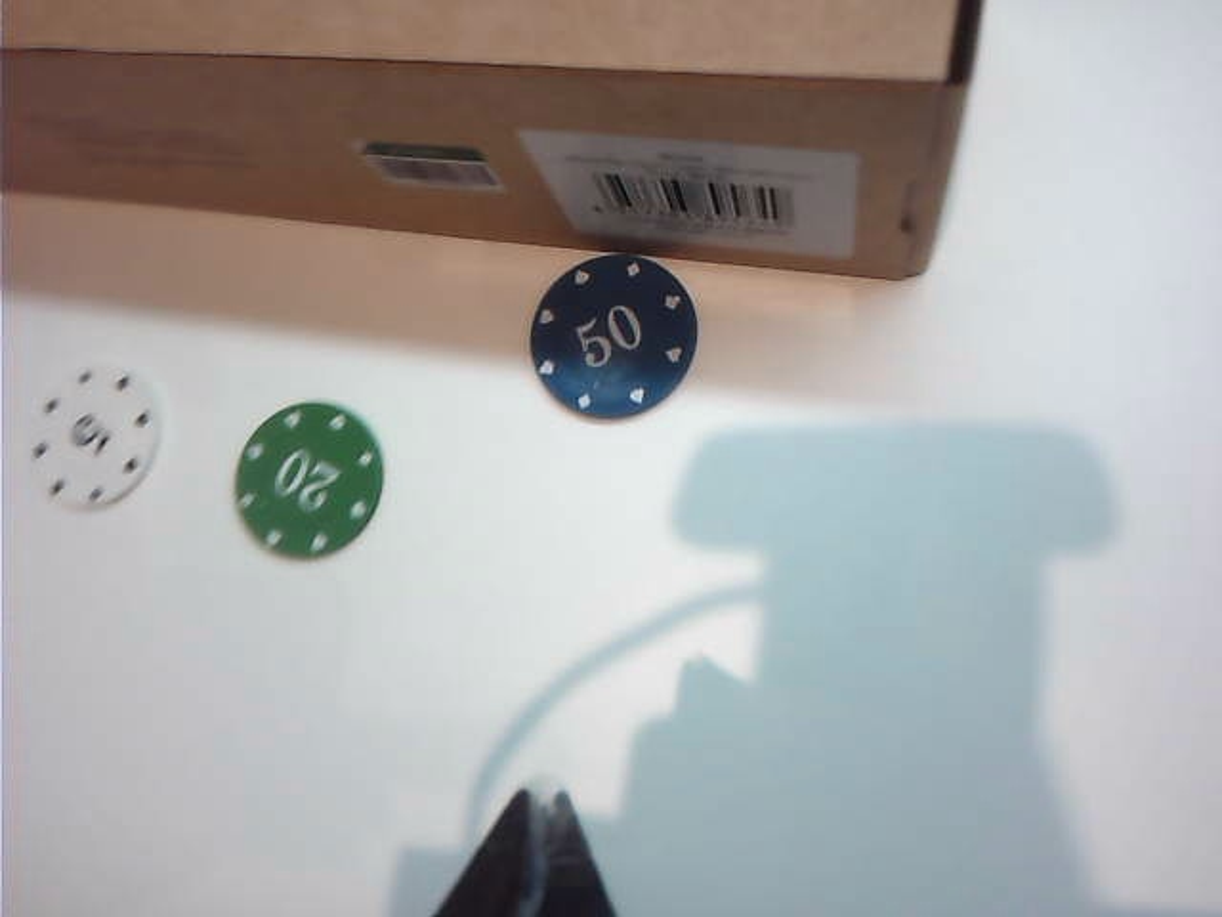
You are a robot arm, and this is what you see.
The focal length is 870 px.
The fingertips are 3.5 inches off the tabletop.
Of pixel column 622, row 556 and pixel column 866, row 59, pixel column 866, row 59 is higher.
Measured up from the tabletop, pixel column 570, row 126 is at 2.0 inches.
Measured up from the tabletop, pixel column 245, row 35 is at 2.6 inches.
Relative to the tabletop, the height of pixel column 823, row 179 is 1.6 inches.
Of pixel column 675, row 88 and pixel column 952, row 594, pixel column 675, row 88 is higher.
